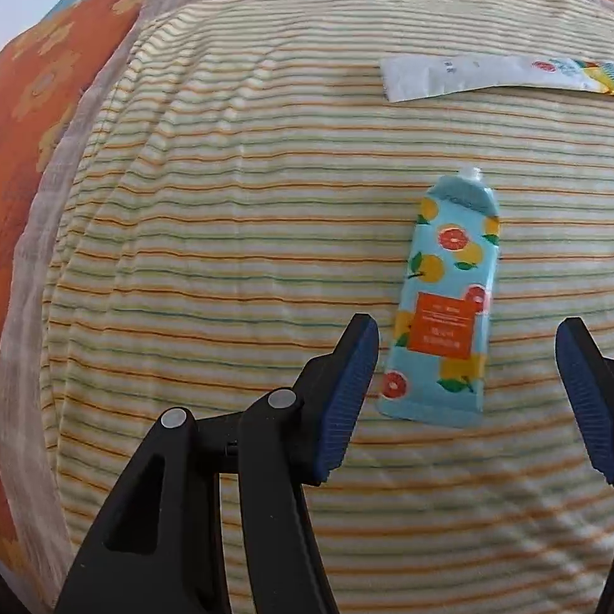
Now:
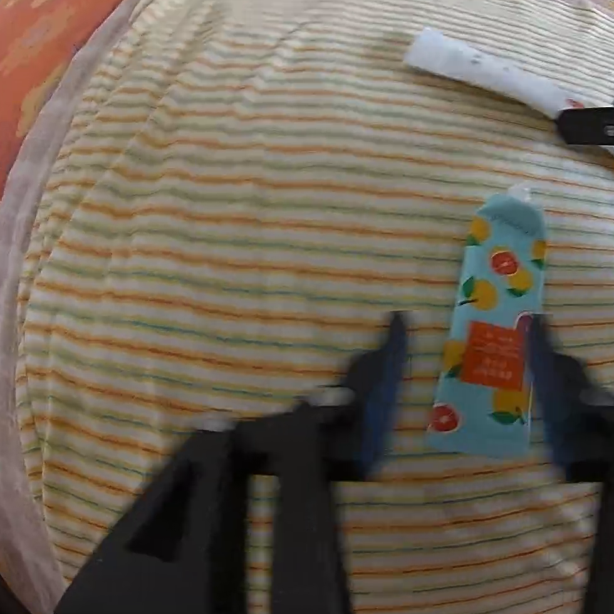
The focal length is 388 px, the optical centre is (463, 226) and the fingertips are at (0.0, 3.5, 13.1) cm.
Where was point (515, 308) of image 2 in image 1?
[463, 280]
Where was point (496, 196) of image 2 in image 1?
[444, 177]
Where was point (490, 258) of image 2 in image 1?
[439, 235]
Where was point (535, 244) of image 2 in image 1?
[488, 221]
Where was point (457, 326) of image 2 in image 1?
[405, 299]
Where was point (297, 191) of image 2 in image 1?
[270, 191]
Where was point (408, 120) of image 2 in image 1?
[371, 119]
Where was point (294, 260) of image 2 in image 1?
[267, 250]
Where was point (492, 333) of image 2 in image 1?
[440, 303]
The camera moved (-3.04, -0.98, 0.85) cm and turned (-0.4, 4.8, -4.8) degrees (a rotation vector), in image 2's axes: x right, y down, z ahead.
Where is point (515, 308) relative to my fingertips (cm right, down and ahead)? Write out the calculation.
Match in image 1: (463, 280)
Lens distortion: small
Without the rotation = (463, 280) rotated by (0.4, -4.8, 4.8) degrees = (426, 276)
Shift in x = 426 − 515 = -89 px
Pixels from centre = 426 − 463 = -37 px
Depth = (focal length × move right − pixels from centre × move ahead) ÷ shift = (388 × (-3.04) − (-37) × 0.85) ÷ (-89) = (-1179.52 − (-31.45)) ÷ (-89) = -1148.07 ÷ (-89) = 12.9 cm
Right of the camera = (x − centre x) × depth ÷ focal length = (515 − 463) × 12.9 ÷ 388 = 1.7 cm
Down from the camera = (y − centre y) × depth ÷ focal length = (308 − 226) × 12.9 ÷ 388 = 2.7 cm
Offset = (right, down, depth) − fingertips = (1.7, 2.7, 12.9) − (0.0, 3.5, 13.1) = (1.7, -0.8, -0.2) cm
Between the fingers? yes
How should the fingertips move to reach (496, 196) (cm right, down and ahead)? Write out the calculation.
Match in image 1: (444, 177)
Lens distortion: small
Without the rotation = (444, 177) rotated by (0.4, -4.8, 4.8) degrees = (416, 171)
Shift in x = 416 − 496 = -80 px
Pixels from centre = 416 − 463 = -47 px
Depth = (focal length × move right − pixels from centre × move ahead) ÷ shift = (388 × (-3.04) − (-47) × 0.85) ÷ (-80) = (-1179.52 − (-39.95)) ÷ (-80) = -1139.57 ÷ (-80) = 14.2 cm
Right of the camera = (x − centre x) × depth ÷ focal length = (496 − 463) × 14.2 ÷ 388 = 1.2 cm
Down from the camera = (y − centre y) × depth ÷ focal length = (196 − 226) × 14.2 ÷ 388 = -1.1 cm
Offset = (right, down, depth) − fingertips = (1.2, -1.1, 14.2) − (0.0, 3.5, 13.1) = (1.2, -4.6, 1.1) cm
Between the fingers? no
